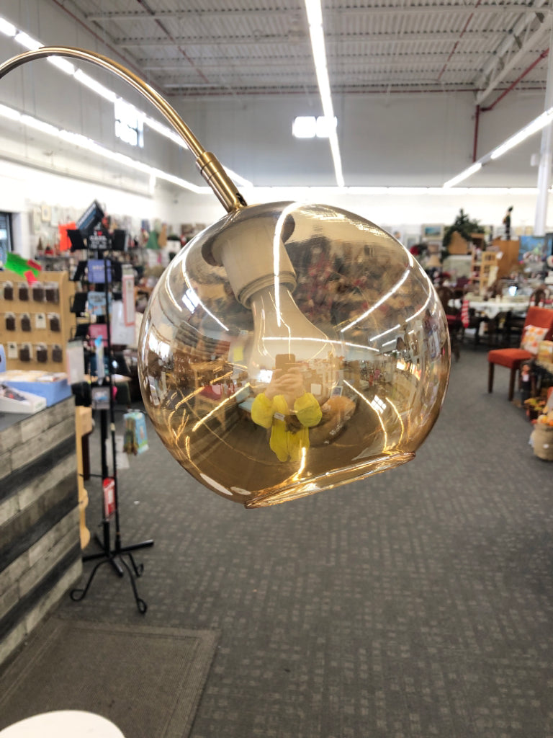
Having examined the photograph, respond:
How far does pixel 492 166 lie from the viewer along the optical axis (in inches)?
579

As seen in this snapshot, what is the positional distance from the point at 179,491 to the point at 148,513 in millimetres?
401

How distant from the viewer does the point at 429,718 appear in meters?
2.18

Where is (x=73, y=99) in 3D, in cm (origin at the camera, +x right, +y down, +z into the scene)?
(-355, -472, 972)

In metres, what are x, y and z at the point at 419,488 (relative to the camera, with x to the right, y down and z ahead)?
(1.11, 0.93, 4.32)

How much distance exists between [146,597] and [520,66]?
43.9 ft

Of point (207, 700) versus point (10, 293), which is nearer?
point (207, 700)

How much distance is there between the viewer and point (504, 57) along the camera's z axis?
37.2 ft

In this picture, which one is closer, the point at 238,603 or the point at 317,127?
the point at 238,603

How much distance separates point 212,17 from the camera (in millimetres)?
9461

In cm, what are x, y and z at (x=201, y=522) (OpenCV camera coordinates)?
(-50, 102, 371)

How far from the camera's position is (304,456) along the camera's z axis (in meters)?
0.45

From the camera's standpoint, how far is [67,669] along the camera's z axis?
242 cm

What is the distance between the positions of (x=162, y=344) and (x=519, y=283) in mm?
12132

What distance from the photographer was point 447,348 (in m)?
0.51

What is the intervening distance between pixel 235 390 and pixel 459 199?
16.1 metres

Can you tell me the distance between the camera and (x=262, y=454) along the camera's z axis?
45 centimetres

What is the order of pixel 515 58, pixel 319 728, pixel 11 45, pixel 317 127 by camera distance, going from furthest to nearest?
1. pixel 317 127
2. pixel 515 58
3. pixel 11 45
4. pixel 319 728

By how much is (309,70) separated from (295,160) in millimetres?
2606

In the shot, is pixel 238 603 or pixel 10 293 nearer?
pixel 238 603

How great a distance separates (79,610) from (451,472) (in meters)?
3.12

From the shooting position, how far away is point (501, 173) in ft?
48.2

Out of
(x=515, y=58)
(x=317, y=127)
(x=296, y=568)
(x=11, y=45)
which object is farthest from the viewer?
(x=317, y=127)
